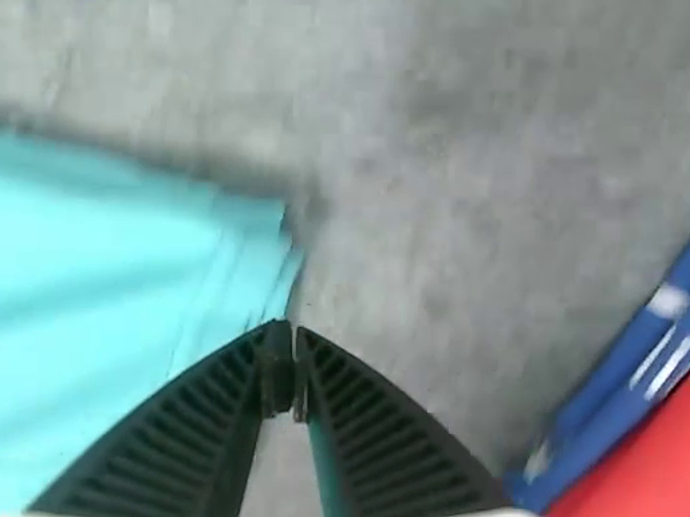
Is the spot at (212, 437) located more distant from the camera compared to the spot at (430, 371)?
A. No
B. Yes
A.

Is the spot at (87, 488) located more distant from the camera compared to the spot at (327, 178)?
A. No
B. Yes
A.

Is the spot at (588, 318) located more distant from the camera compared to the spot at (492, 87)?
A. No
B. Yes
B.

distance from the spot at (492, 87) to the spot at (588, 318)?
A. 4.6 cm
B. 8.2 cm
B.

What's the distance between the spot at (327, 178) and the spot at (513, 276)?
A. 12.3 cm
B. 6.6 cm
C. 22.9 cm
B.

